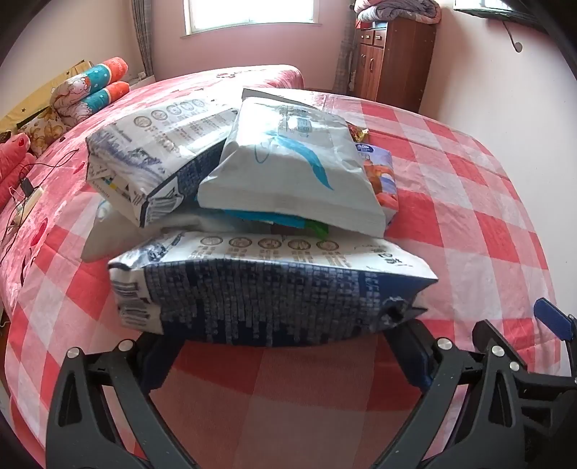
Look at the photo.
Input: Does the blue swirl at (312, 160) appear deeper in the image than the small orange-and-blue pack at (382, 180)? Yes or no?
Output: No
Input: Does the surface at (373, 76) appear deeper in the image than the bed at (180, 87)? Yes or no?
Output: Yes
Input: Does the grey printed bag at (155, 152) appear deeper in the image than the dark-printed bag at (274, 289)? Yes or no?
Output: Yes
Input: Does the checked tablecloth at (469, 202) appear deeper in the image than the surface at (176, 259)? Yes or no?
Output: Yes
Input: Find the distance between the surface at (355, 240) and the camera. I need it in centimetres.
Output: 10.8
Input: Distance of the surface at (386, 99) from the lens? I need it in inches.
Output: 43.2
